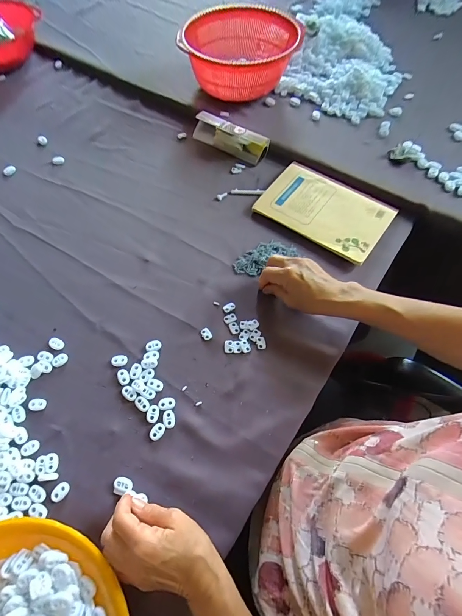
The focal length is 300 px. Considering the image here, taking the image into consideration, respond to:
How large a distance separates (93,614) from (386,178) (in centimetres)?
75.5

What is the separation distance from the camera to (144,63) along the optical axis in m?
0.806

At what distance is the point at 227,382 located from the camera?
401mm

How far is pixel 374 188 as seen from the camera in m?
0.589

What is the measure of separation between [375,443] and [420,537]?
0.134m

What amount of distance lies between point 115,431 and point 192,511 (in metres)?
0.137

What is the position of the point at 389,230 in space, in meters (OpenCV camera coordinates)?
(0.267, -0.124, 0.558)

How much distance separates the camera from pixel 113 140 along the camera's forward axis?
64.7 centimetres

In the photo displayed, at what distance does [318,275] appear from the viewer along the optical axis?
42.1cm

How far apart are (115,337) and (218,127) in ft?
1.538

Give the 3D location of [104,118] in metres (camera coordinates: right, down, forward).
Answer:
(-0.283, -0.407, 0.683)

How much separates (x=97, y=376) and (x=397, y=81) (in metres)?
0.880

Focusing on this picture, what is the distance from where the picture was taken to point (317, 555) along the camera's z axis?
0.268 meters

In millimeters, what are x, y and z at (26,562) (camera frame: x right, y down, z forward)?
(-217, 271, 265)

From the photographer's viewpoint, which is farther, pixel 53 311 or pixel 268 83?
pixel 268 83

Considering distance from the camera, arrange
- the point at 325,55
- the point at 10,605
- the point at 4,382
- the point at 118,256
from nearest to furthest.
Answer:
the point at 10,605 → the point at 4,382 → the point at 118,256 → the point at 325,55

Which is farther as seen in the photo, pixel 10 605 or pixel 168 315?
pixel 168 315

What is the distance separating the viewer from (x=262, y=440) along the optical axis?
14.24 inches

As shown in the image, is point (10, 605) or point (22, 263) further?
point (22, 263)

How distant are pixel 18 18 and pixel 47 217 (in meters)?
0.642

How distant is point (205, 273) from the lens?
19.36 inches

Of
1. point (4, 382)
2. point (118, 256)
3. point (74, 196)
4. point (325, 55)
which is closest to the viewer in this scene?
point (4, 382)

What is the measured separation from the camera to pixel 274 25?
28.14 inches
